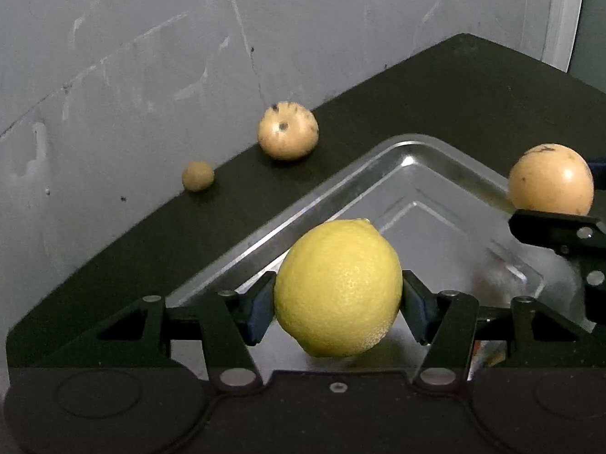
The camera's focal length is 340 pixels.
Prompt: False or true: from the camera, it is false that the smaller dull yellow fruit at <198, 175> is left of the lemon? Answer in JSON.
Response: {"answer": "false"}

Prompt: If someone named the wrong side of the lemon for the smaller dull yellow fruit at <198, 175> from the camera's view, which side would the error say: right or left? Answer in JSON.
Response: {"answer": "right"}

